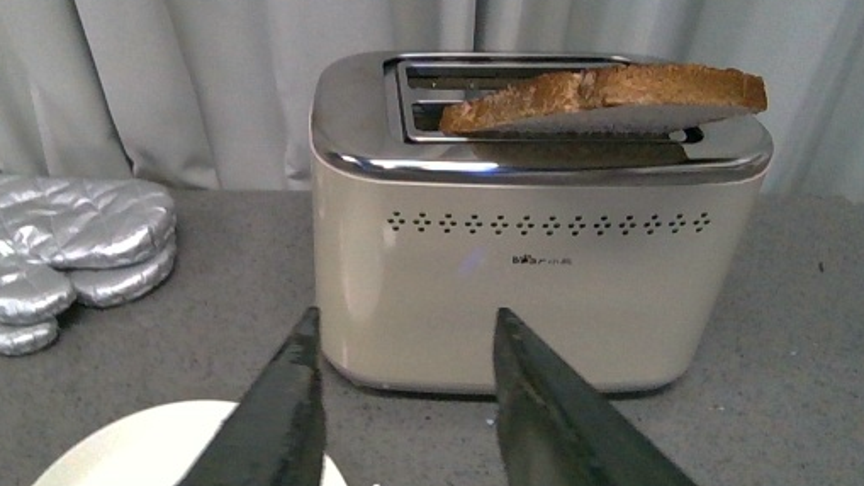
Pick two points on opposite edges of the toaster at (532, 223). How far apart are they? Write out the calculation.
Actual span ~ 23.5 cm
Endpoints: (313, 223), (746, 223)
Span in pixels = 746 - 313 = 433 px
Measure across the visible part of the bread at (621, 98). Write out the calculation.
Actual span ~ 12.9 cm
Endpoints: (469, 100), (766, 97)
Span in pixels = sqrt((766 - 469)**2 + (100 - 97)**2) = 297 px
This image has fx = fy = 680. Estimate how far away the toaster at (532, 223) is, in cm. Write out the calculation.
Distance = focal length * actual span / span in pixels = 680 * 23.5 / 433 = 36.9 cm
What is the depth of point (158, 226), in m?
0.521
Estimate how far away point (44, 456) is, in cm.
40.2
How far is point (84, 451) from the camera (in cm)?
38.2
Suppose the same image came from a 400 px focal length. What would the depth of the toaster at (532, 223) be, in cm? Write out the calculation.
Distance = focal length * actual span / span in pixels = 400 * 23.5 / 433 = 21.7 cm
